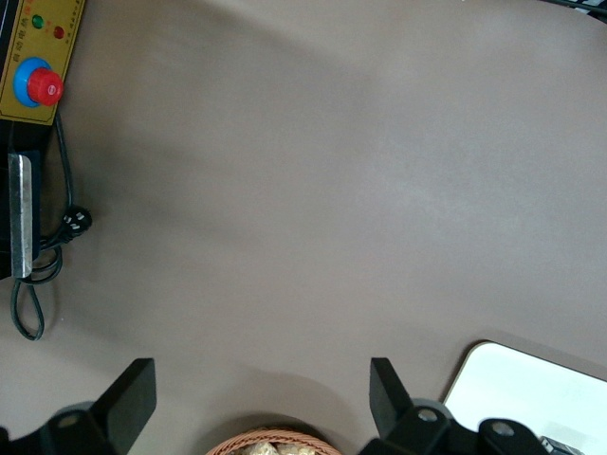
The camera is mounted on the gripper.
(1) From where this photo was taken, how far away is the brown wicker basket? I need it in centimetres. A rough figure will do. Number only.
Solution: 53
